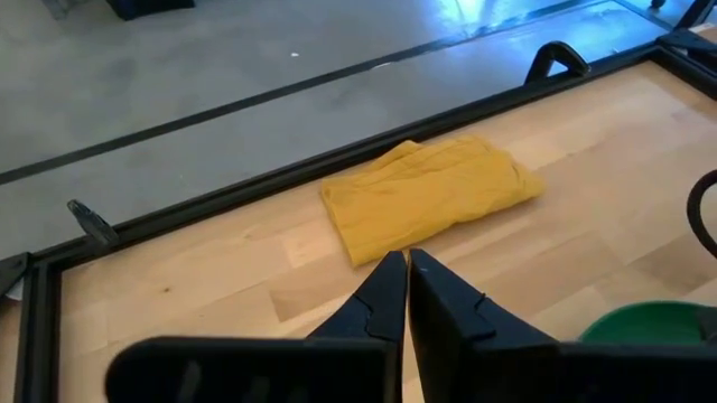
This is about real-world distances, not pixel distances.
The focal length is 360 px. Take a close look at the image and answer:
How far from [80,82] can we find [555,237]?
2.41 meters

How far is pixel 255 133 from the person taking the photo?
5.549 feet

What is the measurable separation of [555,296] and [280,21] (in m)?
2.38

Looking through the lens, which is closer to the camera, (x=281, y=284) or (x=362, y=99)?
(x=281, y=284)

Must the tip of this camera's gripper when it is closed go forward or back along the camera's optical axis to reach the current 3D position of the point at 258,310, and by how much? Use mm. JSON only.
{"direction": "forward", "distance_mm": 239}

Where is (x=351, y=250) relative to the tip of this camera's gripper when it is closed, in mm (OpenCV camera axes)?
(-21, 27, 261)

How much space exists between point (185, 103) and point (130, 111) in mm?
270

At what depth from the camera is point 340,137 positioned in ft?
5.49

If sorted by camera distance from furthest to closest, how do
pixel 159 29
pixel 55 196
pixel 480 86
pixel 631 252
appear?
pixel 159 29 > pixel 480 86 > pixel 55 196 > pixel 631 252

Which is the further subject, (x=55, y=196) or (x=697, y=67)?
(x=55, y=196)

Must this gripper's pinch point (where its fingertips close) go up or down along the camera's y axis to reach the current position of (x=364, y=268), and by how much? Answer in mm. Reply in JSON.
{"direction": "down", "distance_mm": 45}

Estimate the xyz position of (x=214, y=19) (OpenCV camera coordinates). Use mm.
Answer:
(-933, -1179, 2280)

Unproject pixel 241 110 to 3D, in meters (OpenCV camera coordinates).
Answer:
(-0.594, -0.470, 1.785)

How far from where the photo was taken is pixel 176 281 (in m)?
0.37

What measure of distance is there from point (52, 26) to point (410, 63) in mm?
2247

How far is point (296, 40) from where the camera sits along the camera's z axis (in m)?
2.14

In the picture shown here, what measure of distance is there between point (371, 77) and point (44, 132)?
161.9cm

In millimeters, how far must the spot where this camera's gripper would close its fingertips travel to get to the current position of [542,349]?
75

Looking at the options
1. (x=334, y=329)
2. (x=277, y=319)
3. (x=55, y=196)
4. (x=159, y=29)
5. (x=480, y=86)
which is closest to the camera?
(x=334, y=329)

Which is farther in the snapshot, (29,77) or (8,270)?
(29,77)

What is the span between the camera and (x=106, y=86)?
1906 mm

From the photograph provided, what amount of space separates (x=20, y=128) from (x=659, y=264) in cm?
243.1

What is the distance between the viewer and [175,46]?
2.11 m

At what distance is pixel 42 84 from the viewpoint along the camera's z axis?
192.8cm

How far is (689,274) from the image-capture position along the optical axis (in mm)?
369

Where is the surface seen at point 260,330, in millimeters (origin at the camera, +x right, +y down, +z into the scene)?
(-95, 117, 338)

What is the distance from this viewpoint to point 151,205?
57.59 inches
